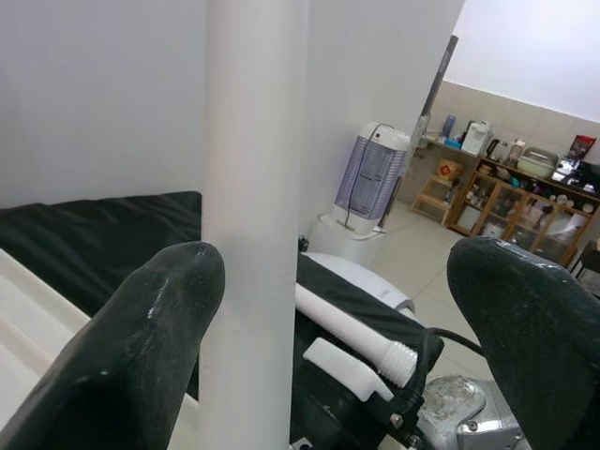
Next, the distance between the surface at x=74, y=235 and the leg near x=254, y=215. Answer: About 552 millimeters, straight-line.
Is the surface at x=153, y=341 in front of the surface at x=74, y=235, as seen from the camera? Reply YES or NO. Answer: YES
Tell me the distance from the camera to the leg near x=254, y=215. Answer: It's 110 millimeters away.
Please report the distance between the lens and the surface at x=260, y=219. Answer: Its depth is about 110 millimeters.
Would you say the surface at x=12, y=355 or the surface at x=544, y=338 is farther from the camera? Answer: It would be the surface at x=12, y=355.
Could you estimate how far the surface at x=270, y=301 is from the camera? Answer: 114 millimeters.
